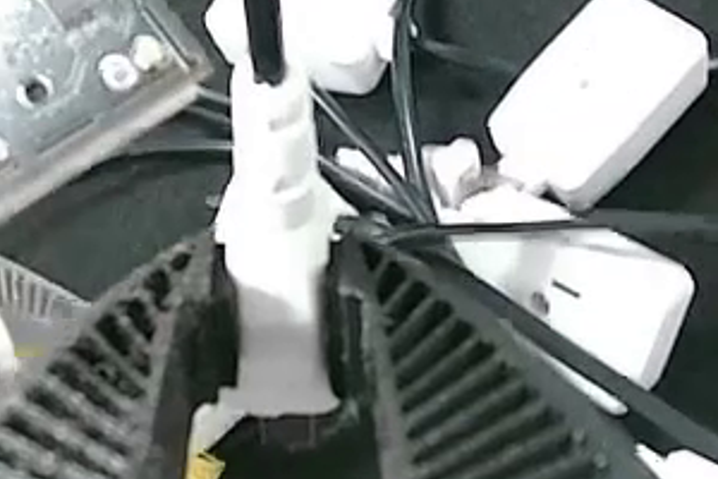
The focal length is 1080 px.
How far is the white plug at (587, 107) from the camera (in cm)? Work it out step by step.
True size ≈ 5.4 cm
Edges: (519, 184), (672, 15)
Size in the image = √((672 - 519)² + (184 - 15)²) = 228 px
Distance = focal length · true size / size in the image = 1080 · 5.4 / 228 = 25.6 cm
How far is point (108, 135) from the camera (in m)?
0.159
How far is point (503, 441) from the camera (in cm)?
9.6
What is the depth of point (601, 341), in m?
0.219
